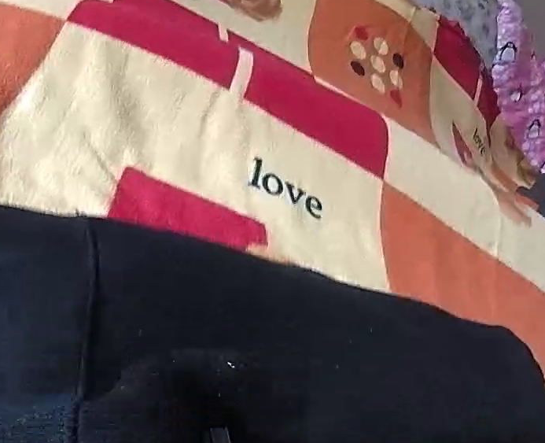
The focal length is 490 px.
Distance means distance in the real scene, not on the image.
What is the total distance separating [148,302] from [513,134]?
1172 mm

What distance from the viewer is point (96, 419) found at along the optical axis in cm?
9.3

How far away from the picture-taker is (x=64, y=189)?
22.1 cm

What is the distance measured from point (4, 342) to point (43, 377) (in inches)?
0.66

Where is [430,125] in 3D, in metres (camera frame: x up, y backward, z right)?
(0.172, -0.795, 0.273)

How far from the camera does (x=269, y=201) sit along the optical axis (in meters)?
0.303

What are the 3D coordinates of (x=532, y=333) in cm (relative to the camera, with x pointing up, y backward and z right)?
(-8.5, -38.7, 24.0)

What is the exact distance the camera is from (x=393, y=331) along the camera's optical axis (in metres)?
0.210

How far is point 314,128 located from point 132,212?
174 mm

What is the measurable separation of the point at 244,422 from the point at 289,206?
0.633ft

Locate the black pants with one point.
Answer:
(224, 350)

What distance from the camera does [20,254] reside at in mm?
143

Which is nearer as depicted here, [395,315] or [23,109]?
[395,315]

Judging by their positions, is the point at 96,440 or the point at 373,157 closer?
the point at 96,440

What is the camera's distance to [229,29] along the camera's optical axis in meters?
0.595

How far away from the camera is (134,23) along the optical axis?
1.092ft

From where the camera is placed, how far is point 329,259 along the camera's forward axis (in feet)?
0.956

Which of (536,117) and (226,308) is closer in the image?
(226,308)
